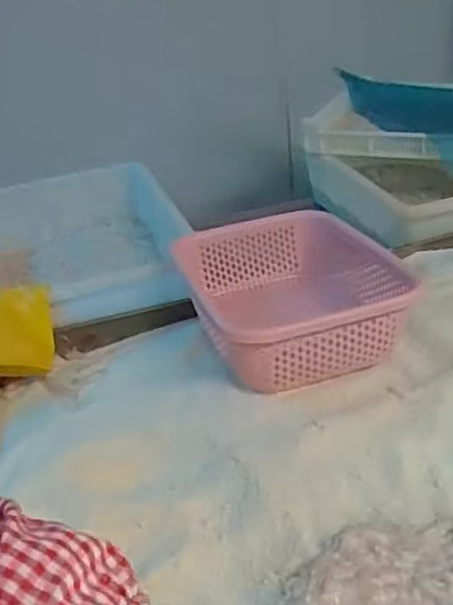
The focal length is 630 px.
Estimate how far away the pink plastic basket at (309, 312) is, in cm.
76.0
